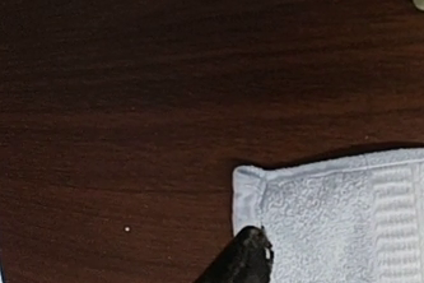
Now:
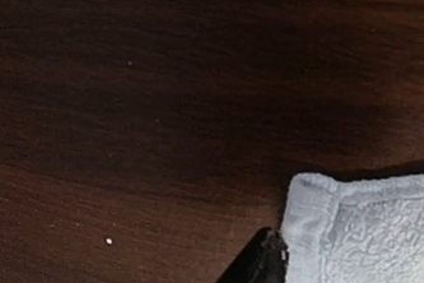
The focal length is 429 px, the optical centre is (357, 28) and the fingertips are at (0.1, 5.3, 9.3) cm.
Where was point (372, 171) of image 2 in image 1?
[288, 162]
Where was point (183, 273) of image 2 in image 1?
[176, 248]
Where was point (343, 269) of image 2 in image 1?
[274, 231]
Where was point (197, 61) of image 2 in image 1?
[172, 103]
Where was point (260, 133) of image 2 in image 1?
[214, 143]
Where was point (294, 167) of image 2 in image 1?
[236, 163]
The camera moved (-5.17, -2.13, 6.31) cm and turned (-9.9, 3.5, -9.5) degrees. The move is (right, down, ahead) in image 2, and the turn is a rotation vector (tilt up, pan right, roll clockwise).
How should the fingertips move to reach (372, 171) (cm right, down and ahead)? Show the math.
Same point in image 1: (288, 162)
Lens distortion: small
Without the rotation = (288, 162) rotated by (9.9, -3.5, 9.5) degrees = (249, 71)
Disparity in x = 249 - 372 = -123 px
Pixels from centre = 249 - 357 = -108 px
Depth = (focal length * move right - pixels from centre * move ahead) / disparity = (429 * (-5.17) - (-108) * 6.31) / (-123) = (-2217.93 - (-681.48)) / (-123) = -1536.45 / (-123) = 12.5 cm
Right of the camera = (x - centre x) * depth / focal length = (372 - 357) * 12.5 / 429 = 0.4 cm
Down from the camera = (y - centre y) * depth / focal length = (171 - 28) * 12.5 / 429 = 4.2 cm
Offset = (right, down, depth) - fingertips = (0.4, 4.2, 12.5) - (0.1, 5.3, 9.3) = (0.3, -1.1, 3.2) cm
Would closing now pinch that exact spot? no
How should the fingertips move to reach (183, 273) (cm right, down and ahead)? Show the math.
Same point in image 1: (176, 248)
Lens distortion: significant, but it mostly cancels in the depth
Without the rotation = (176, 248) rotated by (9.9, -3.5, 9.5) degrees = (130, 134)
Disparity in y = 134 - 273 = -139 px
Pixels from centre = 134 - 28 = 106 px
Depth = (focal length * move down - pixels from centre * move ahead) / disparity = (429 * (-2.13) - 106 * 6.31) / (-139) = (-913.77 - 668.86) / (-139) = -1582.63 / (-139) = 11.4 cm
Right of the camera: about -5.5 cm
Down from the camera: about 7.8 cm
Offset = (right, down, depth) - fingertips = (-5.5, 7.8, 11.4) - (0.1, 5.3, 9.3) = (-5.6, 2.5, 2.1) cm
Would closing now pinch that exact spot? no
